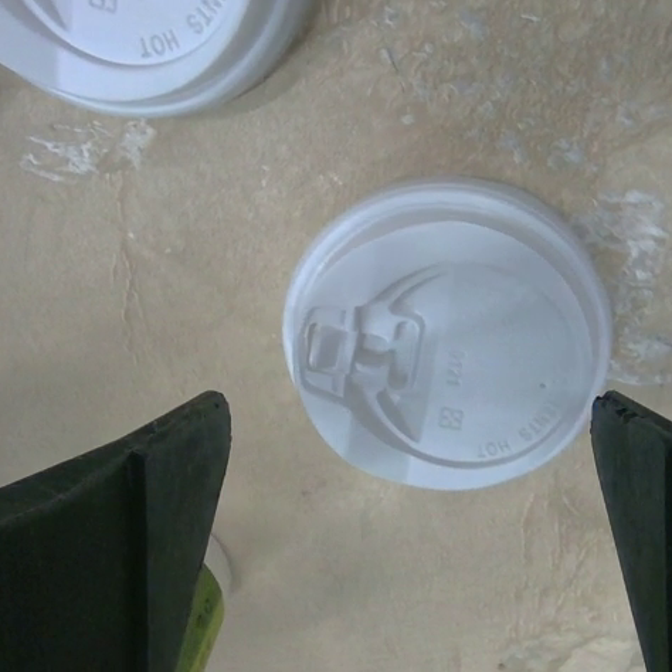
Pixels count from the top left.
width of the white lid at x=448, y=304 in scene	3.4 in
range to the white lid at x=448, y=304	6.1 in
